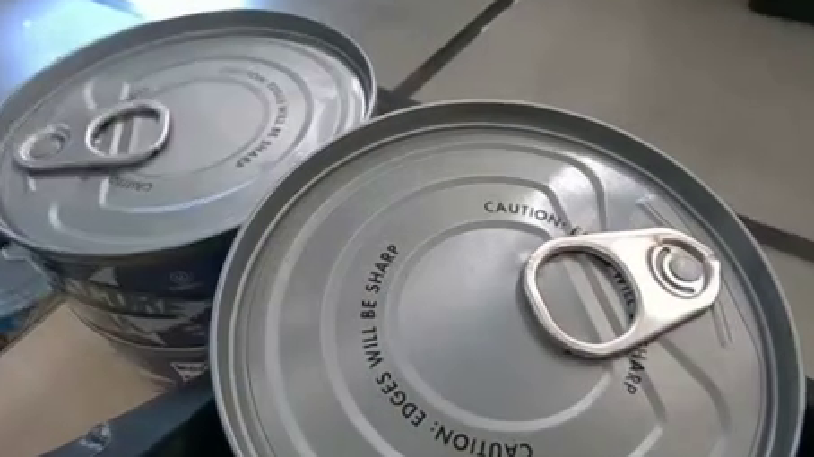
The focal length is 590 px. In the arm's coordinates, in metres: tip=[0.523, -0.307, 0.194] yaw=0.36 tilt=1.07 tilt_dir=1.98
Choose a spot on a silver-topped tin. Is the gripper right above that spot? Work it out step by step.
Silver-topped tin: pixel (138, 144)
Going straight down, the gripper lands at: (502, 382)
Offset right in the image ≈ -0.074 m
Offset up in the image ≈ 0.046 m
Image right, in the arm's axes = (cos(yaw), sin(yaw)) = (cos(0.36), sin(0.36)) = (0.936, 0.352)
Image up, in the arm's axes = (-sin(yaw), cos(yaw)) = (-0.352, 0.936)
Move = offset right × image right + offset up × image up = -0.074 × (0.936, 0.352) + 0.046 × (-0.352, 0.936) = (-0.085, 0.017) m
Goal = tip + move = (0.523, -0.307) + (-0.085, 0.017) = (0.438, -0.290) m
Length of the move = √((-0.085)² + 0.017²) = 0.087 m
Lined up (within 0.02 m)? 0.087 ≥ 0.02, so no
